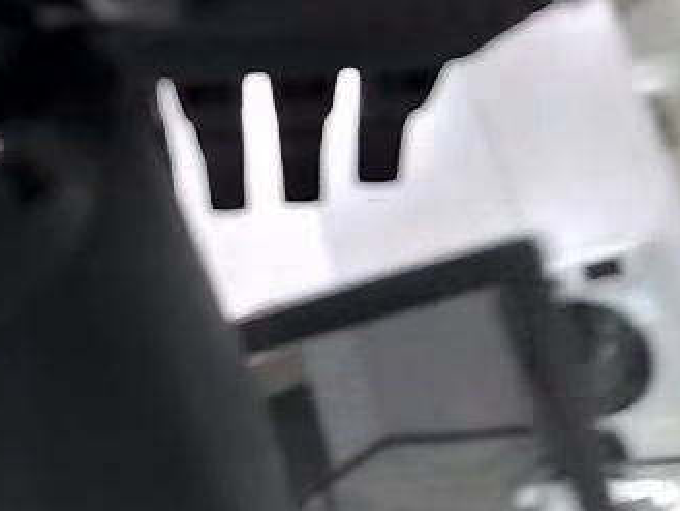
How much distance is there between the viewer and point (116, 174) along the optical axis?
69 mm

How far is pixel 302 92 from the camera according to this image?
10.5 centimetres

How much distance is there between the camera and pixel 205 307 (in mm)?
84

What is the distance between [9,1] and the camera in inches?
2.21

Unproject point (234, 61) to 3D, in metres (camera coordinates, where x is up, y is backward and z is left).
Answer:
(0.023, -0.072, 0.013)

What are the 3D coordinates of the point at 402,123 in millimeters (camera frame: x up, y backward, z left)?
(25, -118, -12)

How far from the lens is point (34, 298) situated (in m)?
0.07

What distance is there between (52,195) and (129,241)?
0.034ft

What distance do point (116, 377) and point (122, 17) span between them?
0.04 meters

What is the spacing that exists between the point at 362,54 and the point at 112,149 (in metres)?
0.03

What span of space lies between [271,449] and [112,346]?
37 millimetres

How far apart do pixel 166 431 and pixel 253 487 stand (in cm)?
2.0

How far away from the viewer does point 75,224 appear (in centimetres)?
6.5

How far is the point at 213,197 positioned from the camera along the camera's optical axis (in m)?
0.13

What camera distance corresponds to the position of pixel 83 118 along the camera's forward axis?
0.07 metres

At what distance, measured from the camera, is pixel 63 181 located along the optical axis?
6.4 cm

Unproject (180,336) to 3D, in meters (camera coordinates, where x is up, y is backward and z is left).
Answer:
(-0.010, -0.080, 0.020)
